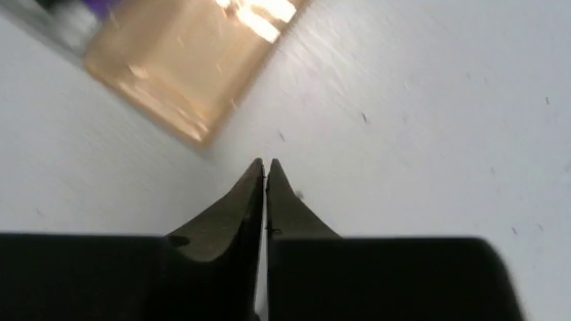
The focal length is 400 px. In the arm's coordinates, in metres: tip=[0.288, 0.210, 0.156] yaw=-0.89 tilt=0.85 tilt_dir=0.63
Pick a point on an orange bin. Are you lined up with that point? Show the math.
Orange bin: at (221, 5)
Spot straight below the gripper: (261, 139)
Error right in the picture ≈ -0.029 m
Error up in the picture ≈ 0.094 m
Picture right, in the arm's axes = (cos(yaw), sin(yaw)) = (cos(-0.89), sin(-0.89)) = (0.629, -0.777)
Picture up, in the arm's axes = (-sin(yaw), cos(yaw)) = (0.777, 0.629)
Move = error right × picture right + error up × picture up = -0.029 × (0.629, -0.777) + 0.094 × (0.777, 0.629) = (0.055, 0.082) m
Target = tip + move = (0.288, 0.210) + (0.055, 0.082) = (0.343, 0.292) m
Length of the move = √(0.055² + 0.082²) = 0.099 m
Lined up (within 0.02 m)? 0.099 ≥ 0.02, so no
